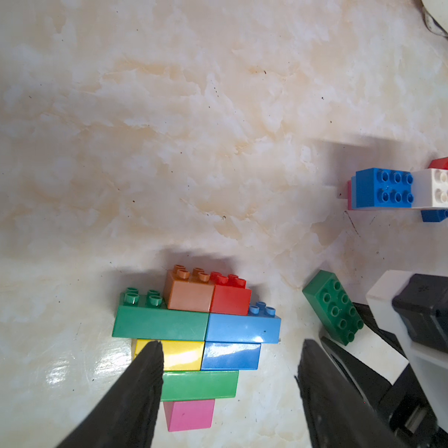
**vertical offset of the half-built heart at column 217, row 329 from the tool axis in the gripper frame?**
down 6.4 centimetres

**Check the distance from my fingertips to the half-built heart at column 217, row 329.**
roughly 9.1 centimetres

